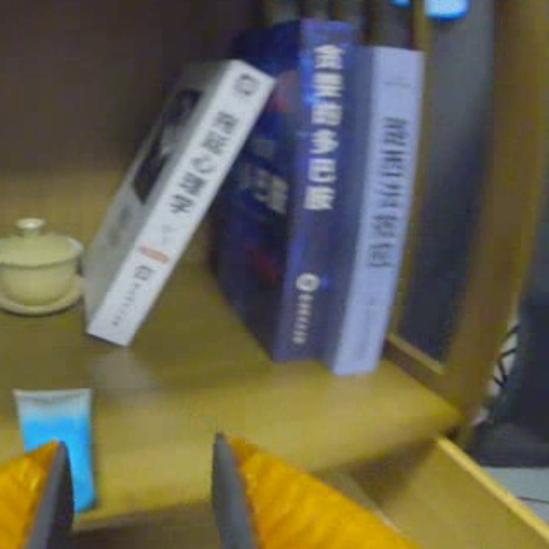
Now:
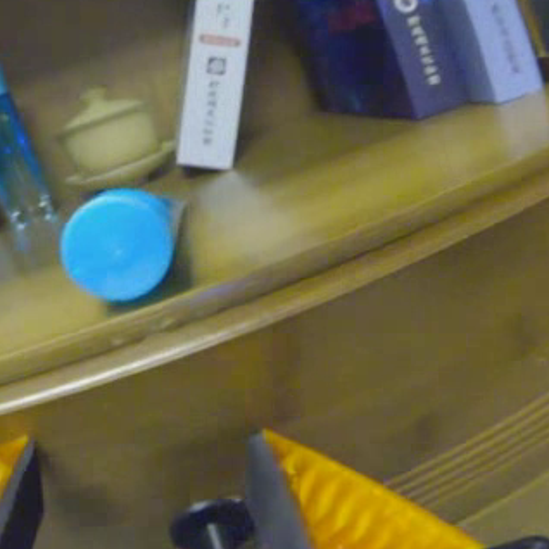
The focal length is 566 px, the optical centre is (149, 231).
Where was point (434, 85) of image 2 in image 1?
[297, 343]
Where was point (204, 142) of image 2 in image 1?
[113, 324]
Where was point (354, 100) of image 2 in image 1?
[238, 306]
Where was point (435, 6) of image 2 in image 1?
[328, 290]
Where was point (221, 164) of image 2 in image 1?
[122, 342]
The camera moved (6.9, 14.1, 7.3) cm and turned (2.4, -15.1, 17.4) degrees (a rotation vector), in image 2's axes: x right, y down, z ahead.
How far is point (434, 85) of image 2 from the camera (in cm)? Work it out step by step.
In image 1: (297, 343)
Lens distortion: too large to triangulate
Estimated depth ~ 26.0 cm
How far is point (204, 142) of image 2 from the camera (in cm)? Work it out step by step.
In image 1: (113, 324)
Lens distortion: too large to triangulate
Estimated depth ~ 32.4 cm
